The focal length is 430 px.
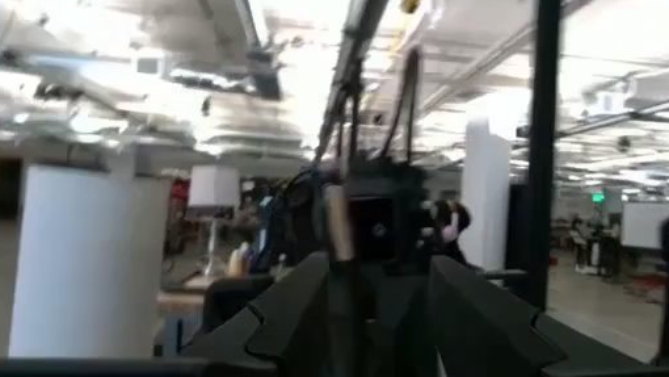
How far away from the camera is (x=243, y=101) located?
17.352 ft

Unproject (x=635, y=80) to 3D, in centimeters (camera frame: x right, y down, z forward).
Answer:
(295.3, -105.4, 411.5)

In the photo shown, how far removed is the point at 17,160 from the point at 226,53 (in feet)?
9.345

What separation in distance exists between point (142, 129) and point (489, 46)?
405.3 cm

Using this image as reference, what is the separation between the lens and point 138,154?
527.3 centimetres

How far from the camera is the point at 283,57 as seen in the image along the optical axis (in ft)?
14.386

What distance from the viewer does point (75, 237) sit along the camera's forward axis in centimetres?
47.2

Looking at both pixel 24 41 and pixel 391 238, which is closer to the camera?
pixel 391 238

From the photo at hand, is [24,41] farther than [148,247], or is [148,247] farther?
[24,41]

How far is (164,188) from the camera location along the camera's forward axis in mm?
543

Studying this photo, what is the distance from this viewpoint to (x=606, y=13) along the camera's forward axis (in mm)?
3324

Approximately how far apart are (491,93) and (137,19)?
12.394ft

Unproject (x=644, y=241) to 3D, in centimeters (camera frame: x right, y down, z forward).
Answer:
(379.2, 64.1, 504.4)

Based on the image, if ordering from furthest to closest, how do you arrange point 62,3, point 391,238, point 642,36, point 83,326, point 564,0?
point 62,3 → point 642,36 → point 564,0 → point 83,326 → point 391,238

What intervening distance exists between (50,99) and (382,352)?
6.005 m

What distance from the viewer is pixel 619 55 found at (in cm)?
383.7

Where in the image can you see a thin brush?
(339, 223)

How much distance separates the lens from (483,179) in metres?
4.932
